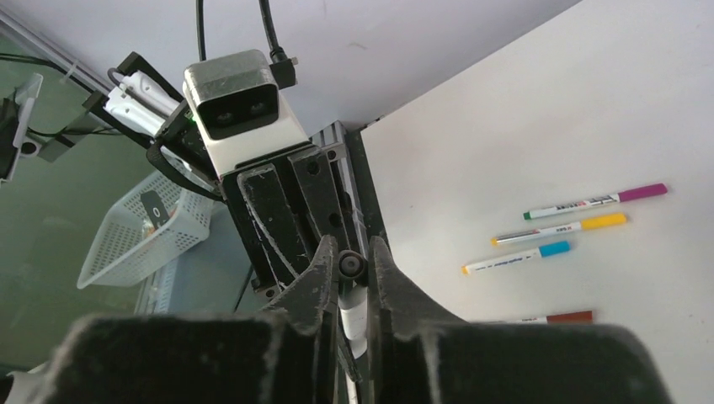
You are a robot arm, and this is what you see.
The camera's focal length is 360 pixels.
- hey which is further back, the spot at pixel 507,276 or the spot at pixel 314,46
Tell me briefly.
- Farther: the spot at pixel 314,46
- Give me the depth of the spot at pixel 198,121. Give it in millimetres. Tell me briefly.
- That's 199 mm.
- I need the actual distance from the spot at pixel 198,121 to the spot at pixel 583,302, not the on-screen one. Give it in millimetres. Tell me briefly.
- It comes to 389 mm.
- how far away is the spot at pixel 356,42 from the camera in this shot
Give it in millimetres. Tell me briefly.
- Depth: 659 mm.
